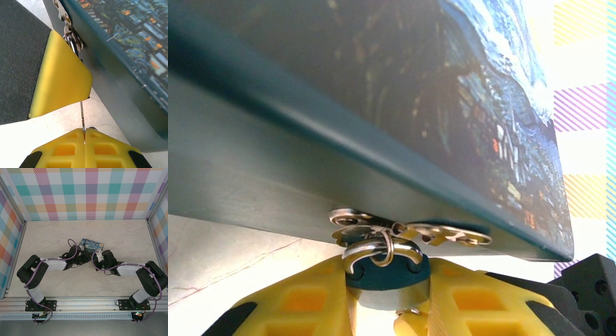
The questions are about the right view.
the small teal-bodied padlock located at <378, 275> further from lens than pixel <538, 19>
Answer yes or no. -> no
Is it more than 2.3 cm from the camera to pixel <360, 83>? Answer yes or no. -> yes
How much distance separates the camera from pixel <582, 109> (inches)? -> 21.3 in
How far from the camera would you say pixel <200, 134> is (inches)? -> 1.5 in
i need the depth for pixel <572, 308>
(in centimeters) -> 11.3 cm
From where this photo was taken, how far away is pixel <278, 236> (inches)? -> 4.7 in
